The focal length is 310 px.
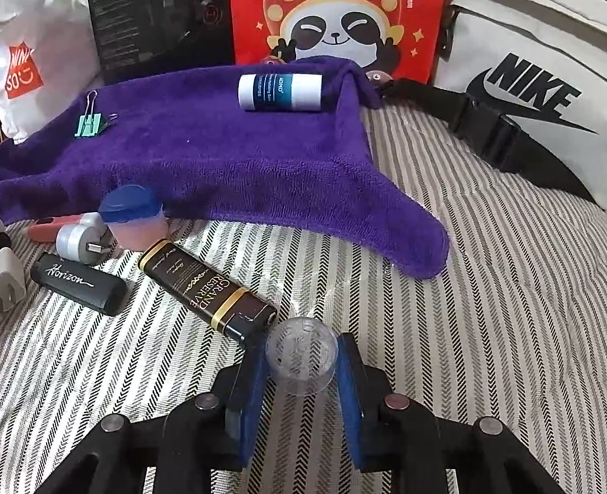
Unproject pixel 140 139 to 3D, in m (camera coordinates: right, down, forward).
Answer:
(-0.151, -0.102, 0.249)

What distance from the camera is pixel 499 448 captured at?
0.164 feet

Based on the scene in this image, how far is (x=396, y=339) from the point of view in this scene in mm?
127

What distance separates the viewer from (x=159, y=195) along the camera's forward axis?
6.36 inches

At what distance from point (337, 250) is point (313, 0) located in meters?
0.27

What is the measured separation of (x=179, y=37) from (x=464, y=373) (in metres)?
0.43

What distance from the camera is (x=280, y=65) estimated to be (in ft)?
0.94

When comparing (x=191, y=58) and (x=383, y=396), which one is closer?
(x=383, y=396)

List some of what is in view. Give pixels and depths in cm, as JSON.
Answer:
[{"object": "striped bedcover", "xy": [523, 324], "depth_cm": 12.8}, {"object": "dark tube", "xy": [207, 291], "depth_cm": 13.3}]

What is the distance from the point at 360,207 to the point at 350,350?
74 mm

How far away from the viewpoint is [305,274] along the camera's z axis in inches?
5.92

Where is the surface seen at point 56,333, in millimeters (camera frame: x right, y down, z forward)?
(-133, 44, 123)

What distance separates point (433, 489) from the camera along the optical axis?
0.141 feet

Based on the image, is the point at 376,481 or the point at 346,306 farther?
the point at 346,306

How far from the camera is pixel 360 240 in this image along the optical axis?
0.519 ft

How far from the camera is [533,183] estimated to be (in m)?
0.22

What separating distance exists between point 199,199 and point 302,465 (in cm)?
14.0

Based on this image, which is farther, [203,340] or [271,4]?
[271,4]
